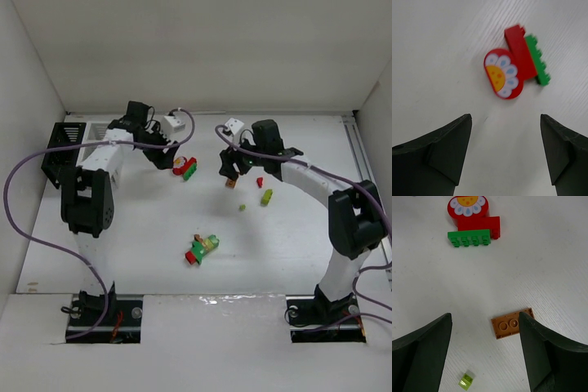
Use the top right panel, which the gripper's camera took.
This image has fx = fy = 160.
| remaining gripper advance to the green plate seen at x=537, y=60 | 7.6 centimeters. |
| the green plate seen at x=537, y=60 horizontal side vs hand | Right. |
